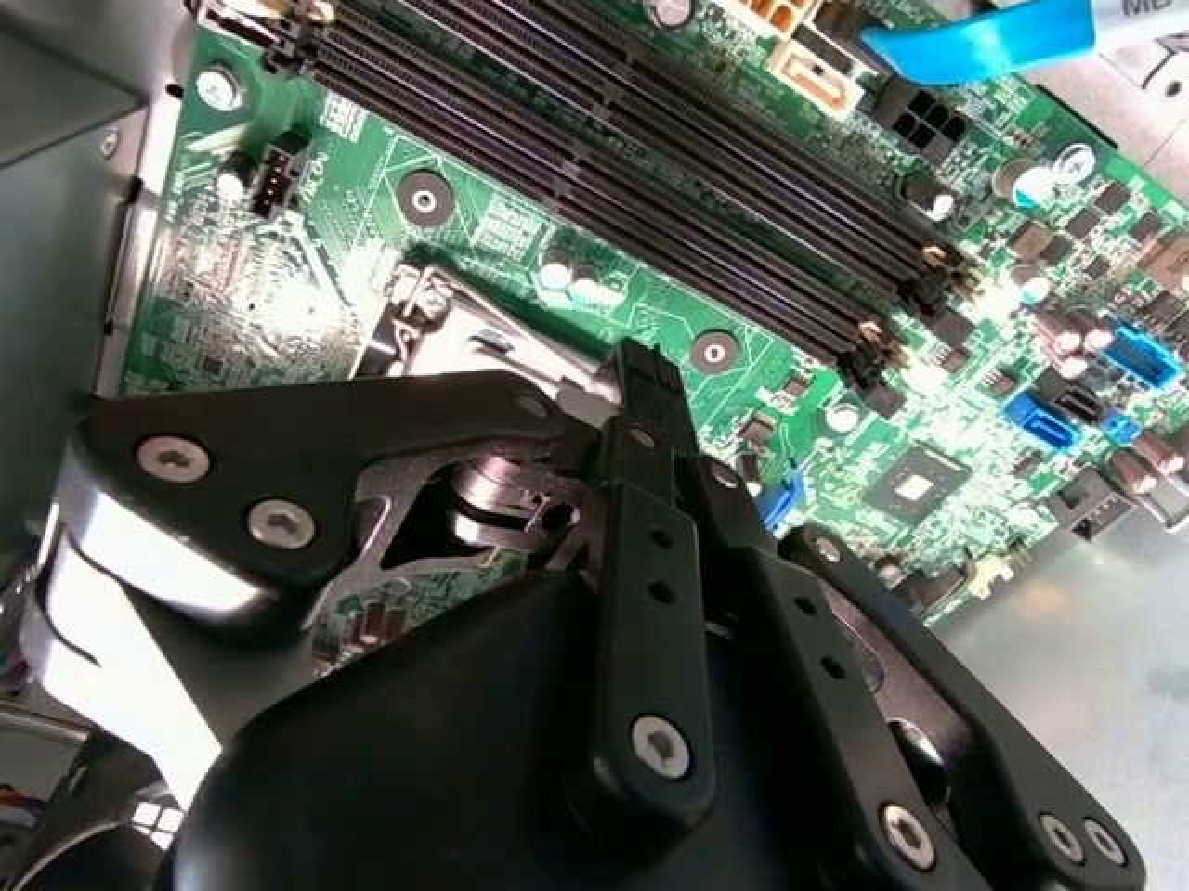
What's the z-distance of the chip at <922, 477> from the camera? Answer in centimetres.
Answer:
20.0 centimetres
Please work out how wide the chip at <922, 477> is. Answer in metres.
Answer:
0.022 metres
